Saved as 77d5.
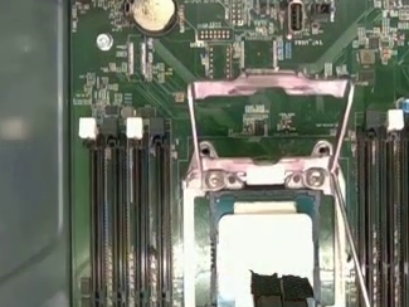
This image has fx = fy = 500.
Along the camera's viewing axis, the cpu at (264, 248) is 23.1 centimetres out.
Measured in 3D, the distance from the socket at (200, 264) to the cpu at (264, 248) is 3.2 centimetres.
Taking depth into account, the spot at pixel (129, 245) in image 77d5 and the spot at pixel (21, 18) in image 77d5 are 11.2 centimetres apart.
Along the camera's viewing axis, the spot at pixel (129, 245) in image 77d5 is 24.2 centimetres out.
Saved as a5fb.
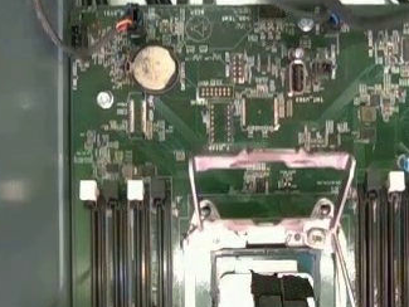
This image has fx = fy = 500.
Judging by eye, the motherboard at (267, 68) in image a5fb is 23.2 centimetres from the camera.
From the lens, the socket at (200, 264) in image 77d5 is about 24.0 centimetres away.
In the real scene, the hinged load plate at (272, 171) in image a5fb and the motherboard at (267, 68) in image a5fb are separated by 4.9 centimetres, point to point.
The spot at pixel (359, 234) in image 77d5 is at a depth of 23.5 centimetres.
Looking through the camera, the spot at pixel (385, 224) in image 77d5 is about 23.3 centimetres away.
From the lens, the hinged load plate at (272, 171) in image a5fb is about 23.6 centimetres away.
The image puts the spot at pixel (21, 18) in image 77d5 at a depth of 19.3 centimetres.
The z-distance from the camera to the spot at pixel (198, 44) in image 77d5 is 23.4 centimetres.
